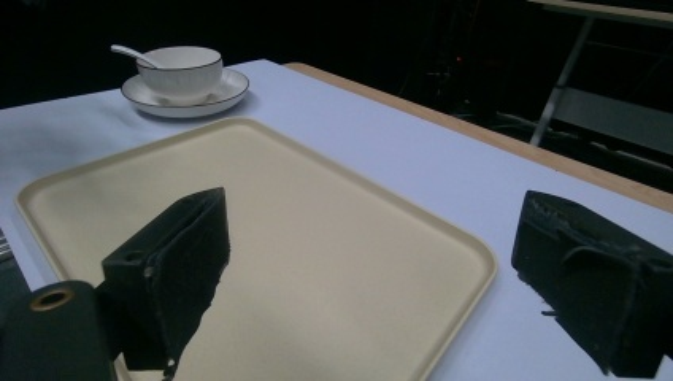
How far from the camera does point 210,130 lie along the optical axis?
0.451 meters

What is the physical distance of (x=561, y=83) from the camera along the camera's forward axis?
4.902 ft

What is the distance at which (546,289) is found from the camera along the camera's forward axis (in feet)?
0.250

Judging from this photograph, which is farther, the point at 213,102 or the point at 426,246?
the point at 213,102

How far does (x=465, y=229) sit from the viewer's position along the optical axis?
13.09 inches

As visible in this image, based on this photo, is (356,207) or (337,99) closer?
(356,207)

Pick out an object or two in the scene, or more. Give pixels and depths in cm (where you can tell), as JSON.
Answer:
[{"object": "bowl", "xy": [180, 67]}, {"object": "tray", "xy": [278, 215], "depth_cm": 33.0}]

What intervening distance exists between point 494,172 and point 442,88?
174.9 cm

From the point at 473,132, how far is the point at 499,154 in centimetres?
8.1

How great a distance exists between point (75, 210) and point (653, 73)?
6.746 ft

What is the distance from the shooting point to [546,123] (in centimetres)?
159.5

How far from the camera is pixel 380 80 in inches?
77.82

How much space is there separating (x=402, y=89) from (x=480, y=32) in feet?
1.660

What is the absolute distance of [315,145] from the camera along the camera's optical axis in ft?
1.473

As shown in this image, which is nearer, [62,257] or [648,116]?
[62,257]

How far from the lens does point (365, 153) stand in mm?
440

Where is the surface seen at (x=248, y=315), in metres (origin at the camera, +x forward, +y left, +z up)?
(0.242, 0.062, -0.088)

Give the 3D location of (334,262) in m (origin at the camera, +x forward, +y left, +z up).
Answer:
(0.285, 0.002, -0.060)
